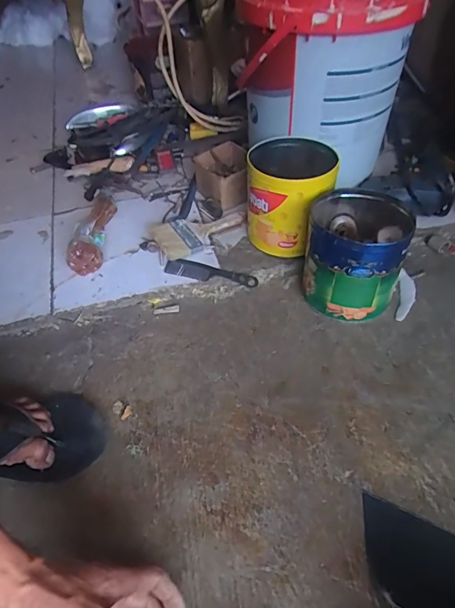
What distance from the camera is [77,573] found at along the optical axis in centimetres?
33.4

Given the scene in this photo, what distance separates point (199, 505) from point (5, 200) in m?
0.74

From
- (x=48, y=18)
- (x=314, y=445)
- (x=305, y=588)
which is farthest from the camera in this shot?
(x=48, y=18)

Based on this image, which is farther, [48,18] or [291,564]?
[48,18]

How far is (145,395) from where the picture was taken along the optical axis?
579 millimetres

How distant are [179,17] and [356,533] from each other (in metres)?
1.33

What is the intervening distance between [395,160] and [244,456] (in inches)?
30.43

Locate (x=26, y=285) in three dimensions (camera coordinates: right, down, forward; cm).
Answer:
(-34.8, -3.2, 71.4)

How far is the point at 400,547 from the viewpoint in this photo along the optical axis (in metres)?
0.43

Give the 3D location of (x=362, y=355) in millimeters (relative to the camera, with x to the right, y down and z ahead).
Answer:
(197, 76, 603)

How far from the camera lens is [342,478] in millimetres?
489

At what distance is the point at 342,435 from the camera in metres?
0.52

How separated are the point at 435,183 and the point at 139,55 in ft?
2.63

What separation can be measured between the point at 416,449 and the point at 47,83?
1.38m

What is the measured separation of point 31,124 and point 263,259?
0.81m

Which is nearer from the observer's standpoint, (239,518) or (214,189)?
(239,518)

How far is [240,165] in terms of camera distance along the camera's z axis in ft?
2.78

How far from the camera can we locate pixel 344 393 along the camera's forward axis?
1.855 feet

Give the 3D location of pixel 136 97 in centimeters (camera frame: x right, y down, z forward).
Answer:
(-24.7, -55.8, 111.4)

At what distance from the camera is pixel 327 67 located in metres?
0.59

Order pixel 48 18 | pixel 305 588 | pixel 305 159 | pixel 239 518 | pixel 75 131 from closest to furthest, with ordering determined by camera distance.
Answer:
pixel 305 588 → pixel 239 518 → pixel 305 159 → pixel 75 131 → pixel 48 18

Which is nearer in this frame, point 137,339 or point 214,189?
point 137,339

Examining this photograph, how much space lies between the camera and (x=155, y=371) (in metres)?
0.61
